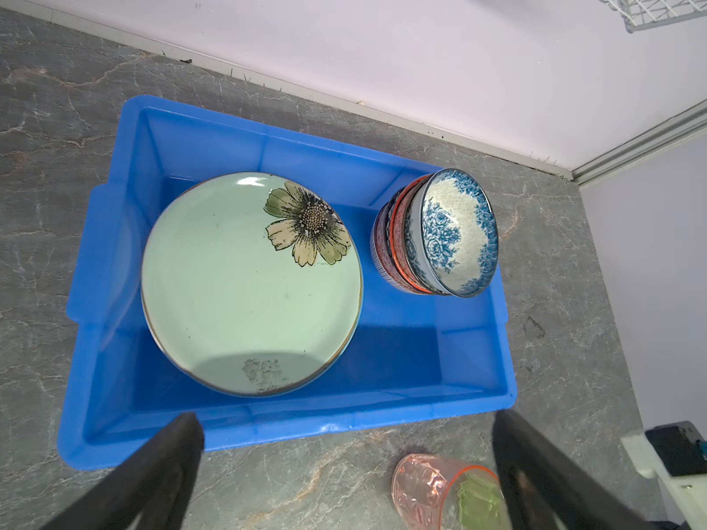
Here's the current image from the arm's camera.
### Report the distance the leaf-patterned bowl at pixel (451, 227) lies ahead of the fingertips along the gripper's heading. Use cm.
25.8 centimeters

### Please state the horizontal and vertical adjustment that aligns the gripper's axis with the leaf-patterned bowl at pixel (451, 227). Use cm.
right: 13.0 centimeters, down: 3.3 centimeters

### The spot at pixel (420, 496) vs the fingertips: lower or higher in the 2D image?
lower

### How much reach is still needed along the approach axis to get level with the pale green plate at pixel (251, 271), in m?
0.196 meters

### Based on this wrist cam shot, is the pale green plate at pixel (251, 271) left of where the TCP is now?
yes

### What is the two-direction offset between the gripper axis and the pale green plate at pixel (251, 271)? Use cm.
left: 8.4 centimeters, down: 5.2 centimeters

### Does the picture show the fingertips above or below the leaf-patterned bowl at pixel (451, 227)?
below

